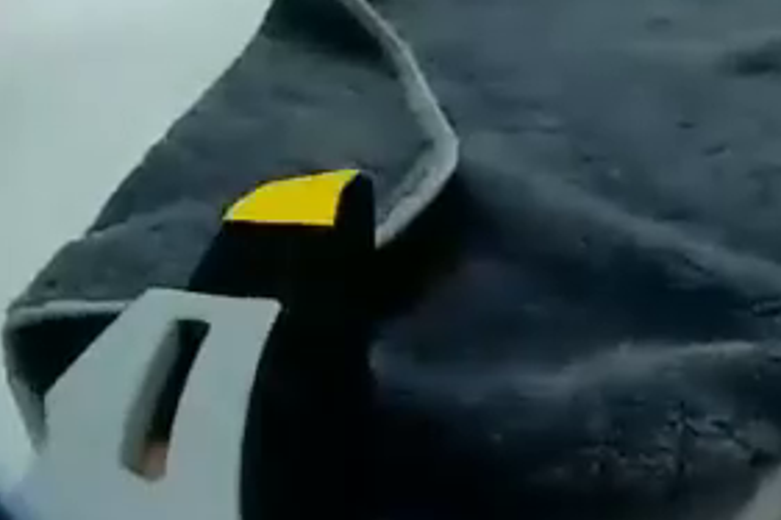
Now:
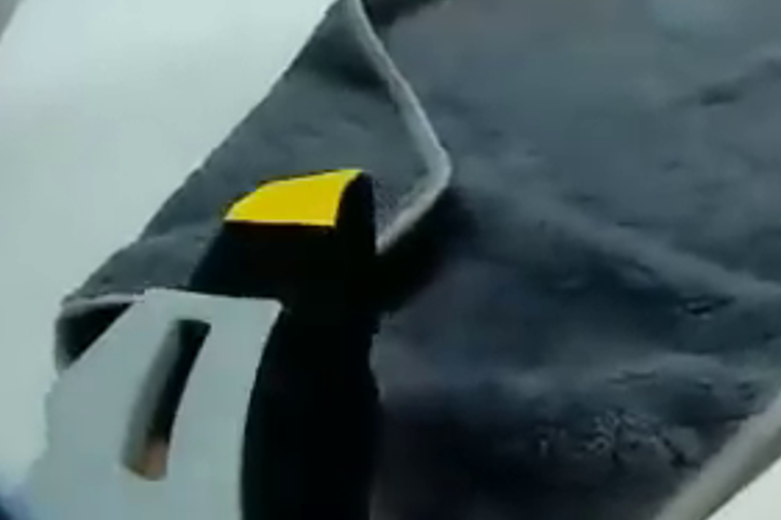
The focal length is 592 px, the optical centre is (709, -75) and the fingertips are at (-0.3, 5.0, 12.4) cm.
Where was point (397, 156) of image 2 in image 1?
[397, 131]
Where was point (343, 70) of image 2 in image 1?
[328, 30]
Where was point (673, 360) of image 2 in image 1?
[732, 368]
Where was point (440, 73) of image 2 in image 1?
[442, 35]
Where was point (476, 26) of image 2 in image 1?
out of view
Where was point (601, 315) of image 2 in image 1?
[641, 317]
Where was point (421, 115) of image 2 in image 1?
[422, 84]
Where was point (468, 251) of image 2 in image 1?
[482, 242]
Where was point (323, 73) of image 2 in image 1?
[305, 32]
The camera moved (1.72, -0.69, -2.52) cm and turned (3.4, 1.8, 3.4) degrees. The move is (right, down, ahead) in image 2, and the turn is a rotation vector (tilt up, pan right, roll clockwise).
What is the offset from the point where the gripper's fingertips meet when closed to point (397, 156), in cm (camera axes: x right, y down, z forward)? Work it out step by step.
Match in image 1: (397, 131)
Lens distortion: too large to triangulate
Depth ≈ 20.1 cm
Right of the camera ≈ -12.5 cm
Down from the camera ≈ 9.3 cm
Offset = (right, down, depth) - fingertips = (-12.5, 9.3, 20.1) - (-0.3, 5.0, 12.4) = (-12.2, 4.3, 7.7) cm
Between the fingers? no
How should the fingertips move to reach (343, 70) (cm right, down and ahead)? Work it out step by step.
Match in image 1: (328, 30)
Lens distortion: too large to triangulate
Depth ≈ 24.1 cm
Right of the camera ≈ -17.8 cm
Down from the camera ≈ 7.0 cm
Offset = (right, down, depth) - fingertips = (-17.8, 7.0, 24.1) - (-0.3, 5.0, 12.4) = (-17.5, 2.0, 11.7) cm
Between the fingers? no
